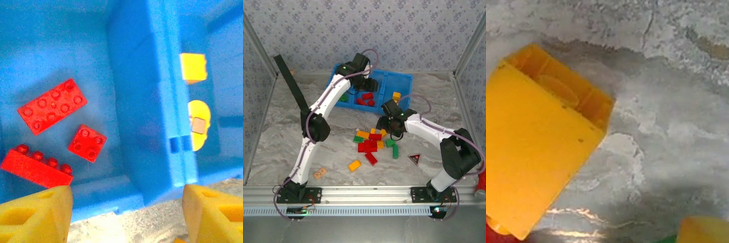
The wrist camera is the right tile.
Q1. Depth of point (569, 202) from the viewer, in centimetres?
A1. 16.2 cm

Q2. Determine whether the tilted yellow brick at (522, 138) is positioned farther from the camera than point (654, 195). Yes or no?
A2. no

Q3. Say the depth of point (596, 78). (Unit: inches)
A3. 5.9 in

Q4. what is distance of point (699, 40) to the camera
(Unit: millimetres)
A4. 144 mm

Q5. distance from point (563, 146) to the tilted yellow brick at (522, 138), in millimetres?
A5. 11 mm

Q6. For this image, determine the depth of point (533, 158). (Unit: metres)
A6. 0.124 m

